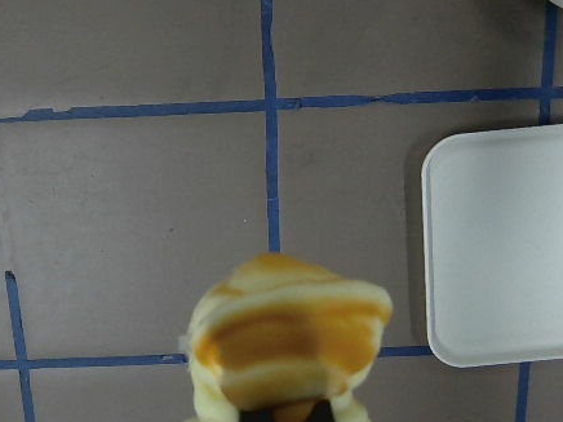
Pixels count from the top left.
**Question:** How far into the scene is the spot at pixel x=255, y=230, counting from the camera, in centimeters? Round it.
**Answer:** 55

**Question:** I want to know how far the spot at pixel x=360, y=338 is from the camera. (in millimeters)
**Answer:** 141

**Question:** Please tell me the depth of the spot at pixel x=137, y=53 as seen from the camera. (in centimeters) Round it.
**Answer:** 50

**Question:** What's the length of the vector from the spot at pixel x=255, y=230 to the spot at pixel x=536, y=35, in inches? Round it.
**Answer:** 12

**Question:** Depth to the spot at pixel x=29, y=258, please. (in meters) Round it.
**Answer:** 0.54

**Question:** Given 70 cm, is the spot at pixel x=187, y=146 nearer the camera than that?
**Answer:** yes

